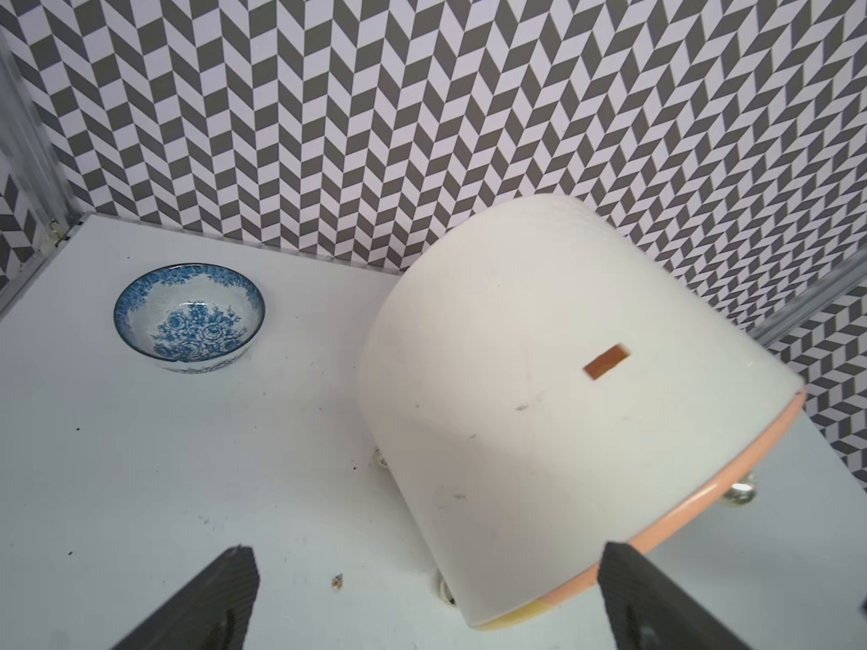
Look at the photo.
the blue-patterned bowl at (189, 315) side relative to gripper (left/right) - Left.
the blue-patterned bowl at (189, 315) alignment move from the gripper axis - Left 23.1 centimetres and down 5.9 centimetres.
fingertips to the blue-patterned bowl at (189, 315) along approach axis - 29.4 centimetres.
